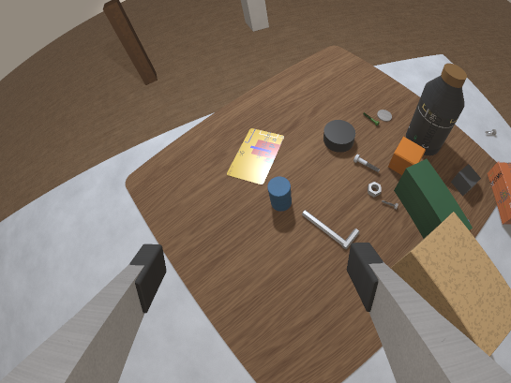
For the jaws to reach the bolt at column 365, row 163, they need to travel 5.7in to the right, 0.1in up and 9.2in forward.
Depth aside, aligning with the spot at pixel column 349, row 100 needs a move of 5.8in to the right and 3.4in up.
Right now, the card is 10.7in from the gripper tips.
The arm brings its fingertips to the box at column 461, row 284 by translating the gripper 7.1in to the right, 2.3in down and 1.8in forward.
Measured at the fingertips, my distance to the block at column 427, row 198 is 9.3in.
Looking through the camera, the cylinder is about 12.5in away.
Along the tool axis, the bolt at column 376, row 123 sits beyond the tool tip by 11.1in.
